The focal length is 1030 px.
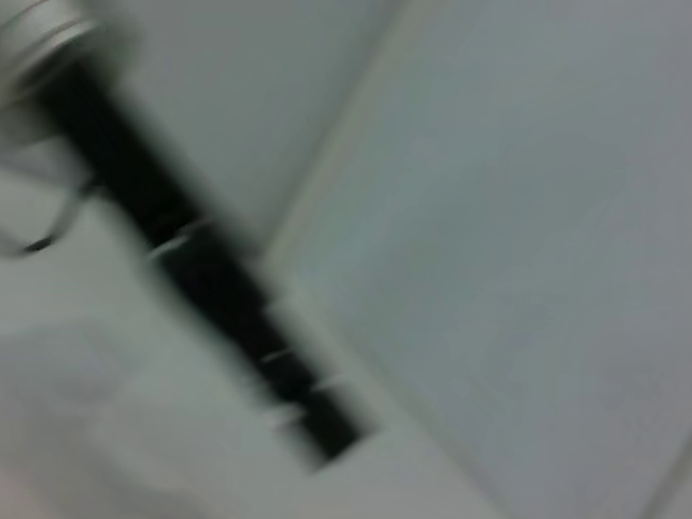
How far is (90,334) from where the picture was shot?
530 millimetres

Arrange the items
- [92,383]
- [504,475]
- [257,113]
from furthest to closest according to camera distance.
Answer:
[257,113], [504,475], [92,383]

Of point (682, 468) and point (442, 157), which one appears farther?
point (442, 157)

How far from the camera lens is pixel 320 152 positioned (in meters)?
0.754

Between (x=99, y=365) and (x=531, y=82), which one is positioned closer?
(x=99, y=365)

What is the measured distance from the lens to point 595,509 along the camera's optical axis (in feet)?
1.809

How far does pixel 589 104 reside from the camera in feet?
1.979

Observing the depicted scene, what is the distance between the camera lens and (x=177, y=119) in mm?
675

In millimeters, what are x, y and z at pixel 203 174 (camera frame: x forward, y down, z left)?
(706, -59, 99)

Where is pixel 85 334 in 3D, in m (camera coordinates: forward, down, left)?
(0.527, 0.039, 0.134)

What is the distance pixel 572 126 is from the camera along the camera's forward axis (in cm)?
60.9

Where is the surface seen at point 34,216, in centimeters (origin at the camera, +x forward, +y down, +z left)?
(63.1, -2.6, 19.2)

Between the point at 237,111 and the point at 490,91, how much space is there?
0.558ft

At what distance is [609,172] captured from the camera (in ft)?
1.919

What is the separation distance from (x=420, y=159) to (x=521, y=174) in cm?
8.8

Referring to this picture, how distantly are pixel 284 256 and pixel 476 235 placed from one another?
17.7 centimetres

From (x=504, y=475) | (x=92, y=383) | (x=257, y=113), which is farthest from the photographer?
(x=257, y=113)

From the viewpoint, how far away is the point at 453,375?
2.108ft

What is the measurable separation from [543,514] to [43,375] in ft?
0.926

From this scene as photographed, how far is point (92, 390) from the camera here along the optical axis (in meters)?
0.476

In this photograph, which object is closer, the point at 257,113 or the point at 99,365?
the point at 99,365

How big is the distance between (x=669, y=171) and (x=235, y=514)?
0.961 ft

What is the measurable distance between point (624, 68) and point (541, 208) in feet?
0.300
